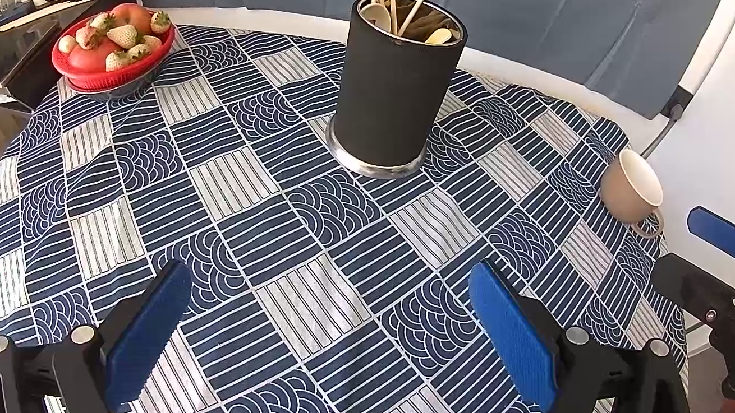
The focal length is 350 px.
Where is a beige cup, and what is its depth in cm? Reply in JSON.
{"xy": [624, 176], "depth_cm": 32.5}
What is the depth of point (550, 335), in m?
0.066
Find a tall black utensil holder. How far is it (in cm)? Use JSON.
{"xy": [396, 79], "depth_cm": 27.8}
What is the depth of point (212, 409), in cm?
20.8
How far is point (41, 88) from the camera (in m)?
0.391
